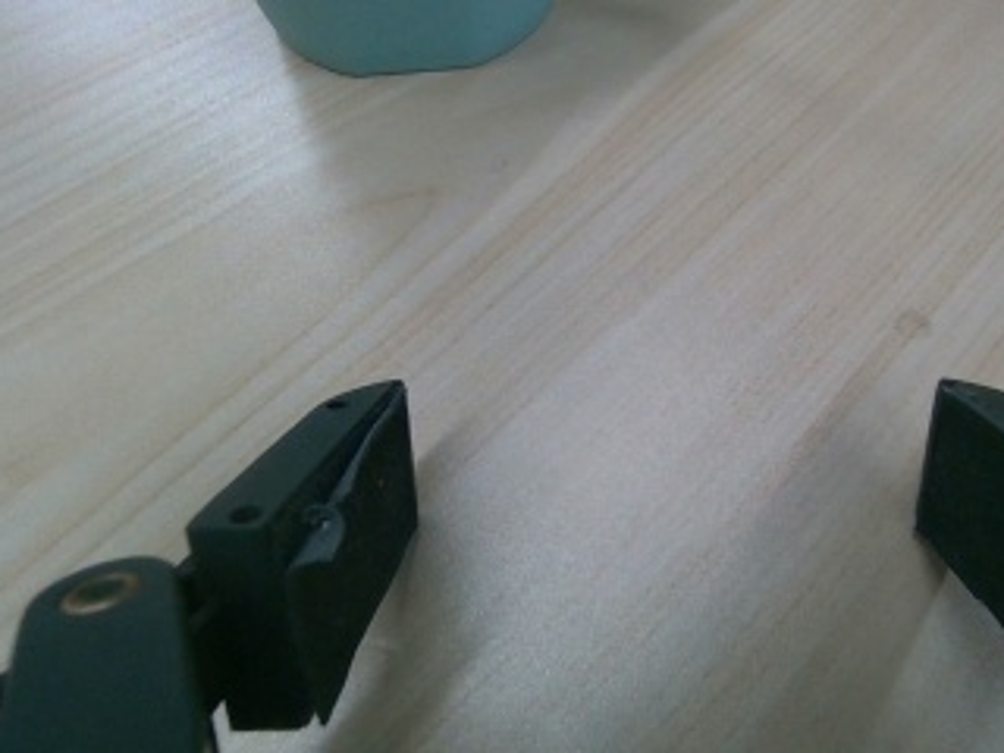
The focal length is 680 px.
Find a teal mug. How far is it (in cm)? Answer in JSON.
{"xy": [365, 39], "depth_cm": 14.4}
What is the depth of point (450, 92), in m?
0.150
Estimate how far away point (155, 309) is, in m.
0.121
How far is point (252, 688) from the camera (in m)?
0.063
